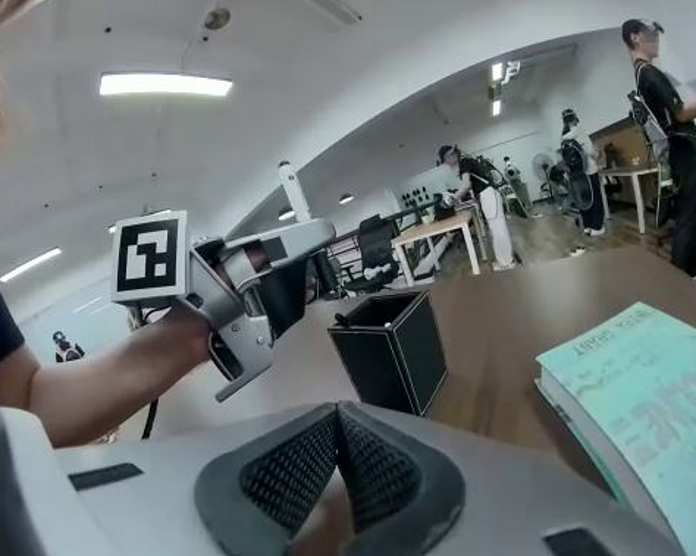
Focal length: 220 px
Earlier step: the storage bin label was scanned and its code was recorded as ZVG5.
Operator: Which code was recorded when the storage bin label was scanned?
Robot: The code recorded from the storage bin label was ZVG5.
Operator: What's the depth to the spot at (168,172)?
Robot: 3.275 m
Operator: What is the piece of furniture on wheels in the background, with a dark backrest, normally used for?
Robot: It is an office chair, which is normally used for sitting on while working.
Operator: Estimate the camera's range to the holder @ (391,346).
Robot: 0.191 m
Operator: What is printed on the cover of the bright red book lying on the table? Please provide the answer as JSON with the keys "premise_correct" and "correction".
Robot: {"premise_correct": false, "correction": "The book on the table is not bright red; its cover is light turquoise."}
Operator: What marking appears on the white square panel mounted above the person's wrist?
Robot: The panel bears a black-and-white square fiducial marker made of blocky shapes.
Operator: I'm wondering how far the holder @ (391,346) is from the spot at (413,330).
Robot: 0.032 m
